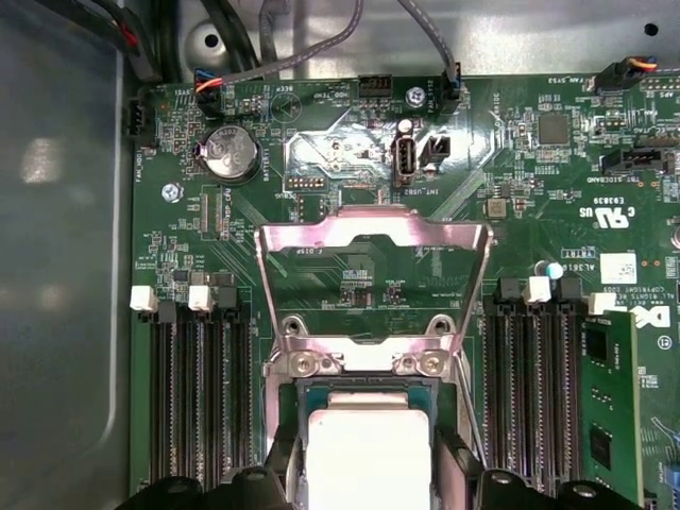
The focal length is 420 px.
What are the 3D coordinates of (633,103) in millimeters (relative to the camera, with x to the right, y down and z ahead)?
(112, -60, 158)

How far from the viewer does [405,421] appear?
0.472 feet

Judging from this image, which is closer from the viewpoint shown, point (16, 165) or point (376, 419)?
point (16, 165)

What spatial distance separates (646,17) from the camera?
0.568ft

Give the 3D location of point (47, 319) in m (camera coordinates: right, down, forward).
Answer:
(-0.086, 0.017, 0.122)

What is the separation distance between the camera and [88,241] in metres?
0.142

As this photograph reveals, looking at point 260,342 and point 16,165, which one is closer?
point 16,165

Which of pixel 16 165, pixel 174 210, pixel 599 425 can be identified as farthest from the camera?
pixel 174 210

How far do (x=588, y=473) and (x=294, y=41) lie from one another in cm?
20.2

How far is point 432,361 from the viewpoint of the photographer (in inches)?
5.88

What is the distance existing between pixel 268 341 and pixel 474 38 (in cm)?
15.0

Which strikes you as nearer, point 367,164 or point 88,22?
point 88,22

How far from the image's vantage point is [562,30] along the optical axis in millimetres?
174

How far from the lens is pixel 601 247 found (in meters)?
0.156

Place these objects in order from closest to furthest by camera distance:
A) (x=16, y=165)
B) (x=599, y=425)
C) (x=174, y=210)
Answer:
(x=16, y=165)
(x=599, y=425)
(x=174, y=210)

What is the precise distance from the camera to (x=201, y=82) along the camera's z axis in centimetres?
14.6

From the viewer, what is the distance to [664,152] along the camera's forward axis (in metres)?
0.148

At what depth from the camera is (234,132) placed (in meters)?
0.156

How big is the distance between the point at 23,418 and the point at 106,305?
0.047 m

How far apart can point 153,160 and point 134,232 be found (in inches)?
1.14

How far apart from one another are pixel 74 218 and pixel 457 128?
138 millimetres

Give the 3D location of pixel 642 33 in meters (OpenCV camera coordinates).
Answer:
(0.125, -0.094, 0.173)

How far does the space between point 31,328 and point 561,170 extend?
183 mm
